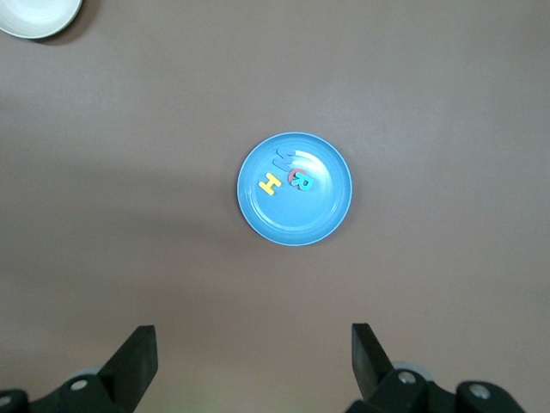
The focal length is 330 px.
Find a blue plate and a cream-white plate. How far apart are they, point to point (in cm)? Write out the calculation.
Blue plate: pixel (295, 191), depth ≈ 59.0 cm
Cream-white plate: pixel (27, 19), depth ≈ 57.0 cm
Gap in the image plane ≈ 54.8 cm
Depth gap = 59.0 - 57.0 = 2.0 cm
Distance = √(gap in the image plane² + depth gap²) = √(54.8² + 2.0²) = 54.8 cm
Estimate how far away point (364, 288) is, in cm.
61.8
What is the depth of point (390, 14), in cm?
54.2
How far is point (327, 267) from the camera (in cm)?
61.6
